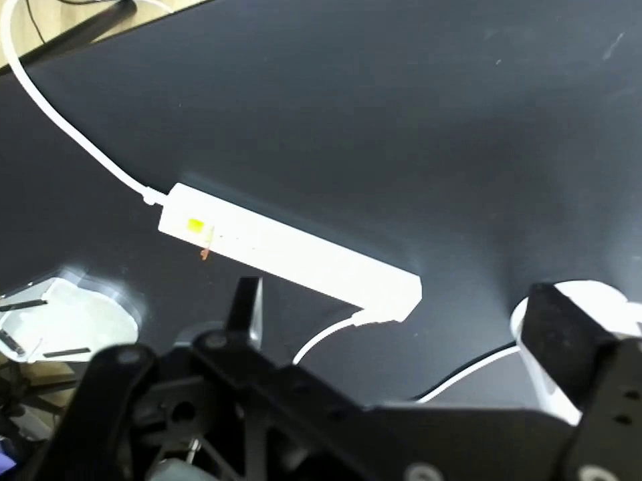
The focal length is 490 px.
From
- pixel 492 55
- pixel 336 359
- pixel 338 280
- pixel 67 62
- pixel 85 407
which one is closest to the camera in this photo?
pixel 85 407

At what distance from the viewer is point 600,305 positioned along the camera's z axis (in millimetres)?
585

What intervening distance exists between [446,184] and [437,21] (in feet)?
0.558

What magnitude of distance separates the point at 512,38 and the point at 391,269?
0.950 feet

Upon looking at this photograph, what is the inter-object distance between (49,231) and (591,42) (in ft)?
2.145

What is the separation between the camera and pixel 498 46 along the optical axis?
0.450 m

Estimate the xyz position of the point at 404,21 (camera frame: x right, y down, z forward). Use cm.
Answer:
(7.4, -19.7, 44.4)

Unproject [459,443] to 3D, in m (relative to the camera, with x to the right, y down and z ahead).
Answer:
(0.024, 0.036, 0.088)

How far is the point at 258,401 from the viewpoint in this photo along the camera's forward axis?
90 mm

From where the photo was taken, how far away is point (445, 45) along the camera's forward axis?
454 mm

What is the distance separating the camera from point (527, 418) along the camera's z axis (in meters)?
0.095

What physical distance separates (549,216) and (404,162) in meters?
0.175

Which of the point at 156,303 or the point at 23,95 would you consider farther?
the point at 156,303

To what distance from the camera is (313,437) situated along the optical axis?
0.080m

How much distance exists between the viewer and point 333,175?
0.550 m

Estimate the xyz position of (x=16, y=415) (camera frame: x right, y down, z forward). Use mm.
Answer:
(-1291, 741, 2027)

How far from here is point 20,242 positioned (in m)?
0.662

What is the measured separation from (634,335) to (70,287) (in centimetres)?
71.8

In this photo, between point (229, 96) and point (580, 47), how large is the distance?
329 millimetres

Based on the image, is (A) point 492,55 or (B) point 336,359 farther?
(B) point 336,359

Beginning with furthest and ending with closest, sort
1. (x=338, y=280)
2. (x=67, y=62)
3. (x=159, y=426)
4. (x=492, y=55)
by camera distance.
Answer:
(x=338, y=280)
(x=67, y=62)
(x=492, y=55)
(x=159, y=426)

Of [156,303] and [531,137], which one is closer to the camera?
[531,137]

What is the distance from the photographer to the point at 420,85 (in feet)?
1.572
